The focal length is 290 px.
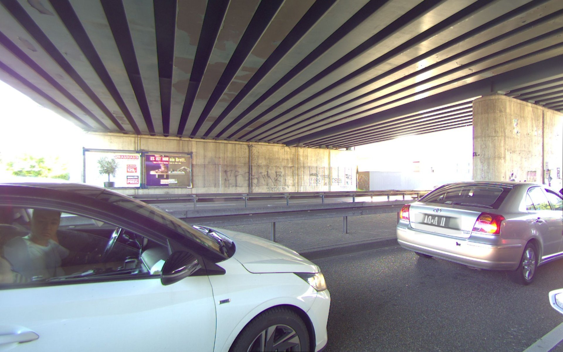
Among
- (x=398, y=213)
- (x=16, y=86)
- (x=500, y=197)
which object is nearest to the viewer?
(x=500, y=197)

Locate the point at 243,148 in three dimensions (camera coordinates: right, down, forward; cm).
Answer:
(-379, -272, 2733)

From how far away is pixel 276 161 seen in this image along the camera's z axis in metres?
29.2

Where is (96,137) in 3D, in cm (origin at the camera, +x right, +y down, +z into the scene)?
(-1383, -288, 2135)

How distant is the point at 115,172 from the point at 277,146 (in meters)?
14.4

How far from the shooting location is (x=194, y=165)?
25043 millimetres

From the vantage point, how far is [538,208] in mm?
4633

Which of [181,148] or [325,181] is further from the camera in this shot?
[325,181]

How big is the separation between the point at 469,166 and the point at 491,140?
4.28 feet

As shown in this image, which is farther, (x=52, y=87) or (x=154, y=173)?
(x=154, y=173)

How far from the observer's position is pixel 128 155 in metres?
22.4

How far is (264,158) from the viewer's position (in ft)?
93.2

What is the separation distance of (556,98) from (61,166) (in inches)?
2238

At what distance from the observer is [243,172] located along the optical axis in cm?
2727

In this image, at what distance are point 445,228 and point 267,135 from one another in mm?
22953

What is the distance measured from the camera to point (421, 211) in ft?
15.2

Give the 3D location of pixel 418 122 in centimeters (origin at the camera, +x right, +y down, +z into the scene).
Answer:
(996, -393, 2134)

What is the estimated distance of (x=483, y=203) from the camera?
419 centimetres

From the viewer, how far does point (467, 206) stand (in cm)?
420

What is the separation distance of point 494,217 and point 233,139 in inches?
969

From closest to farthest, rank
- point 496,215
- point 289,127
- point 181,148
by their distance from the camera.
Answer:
point 496,215, point 289,127, point 181,148

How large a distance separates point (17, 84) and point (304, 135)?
22341 millimetres

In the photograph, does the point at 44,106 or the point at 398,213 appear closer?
the point at 398,213
